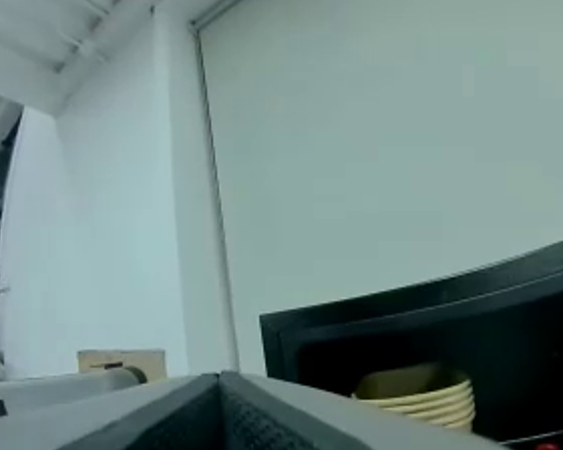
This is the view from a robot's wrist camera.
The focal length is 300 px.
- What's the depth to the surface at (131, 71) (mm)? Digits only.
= 1375
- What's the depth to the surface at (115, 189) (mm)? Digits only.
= 1177
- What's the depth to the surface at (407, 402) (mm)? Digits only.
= 235
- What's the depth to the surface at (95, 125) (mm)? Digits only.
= 1437
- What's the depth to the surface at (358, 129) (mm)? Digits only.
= 947
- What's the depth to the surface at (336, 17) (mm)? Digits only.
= 1066
